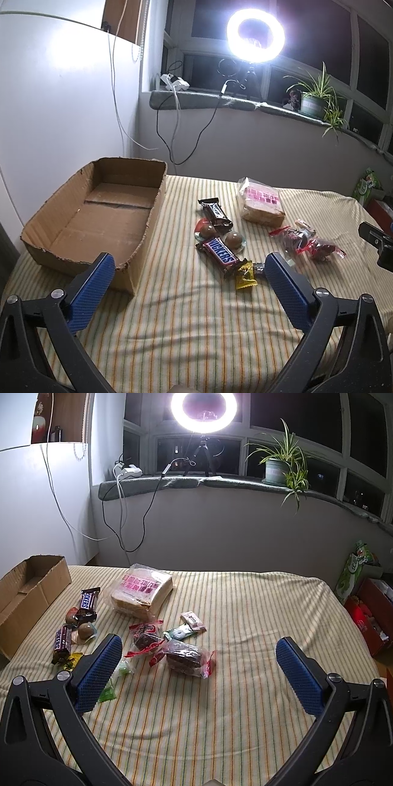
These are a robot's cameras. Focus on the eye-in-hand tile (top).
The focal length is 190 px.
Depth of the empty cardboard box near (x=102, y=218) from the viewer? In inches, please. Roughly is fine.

12in.

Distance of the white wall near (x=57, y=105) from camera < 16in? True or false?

true

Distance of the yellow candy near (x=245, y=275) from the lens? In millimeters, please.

Around 222mm.

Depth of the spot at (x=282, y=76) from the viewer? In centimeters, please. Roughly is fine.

The spot at (x=282, y=76) sits about 113cm away.

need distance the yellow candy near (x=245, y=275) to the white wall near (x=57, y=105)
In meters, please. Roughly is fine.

The distance is about 0.43m.

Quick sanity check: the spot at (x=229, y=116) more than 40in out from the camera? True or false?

false

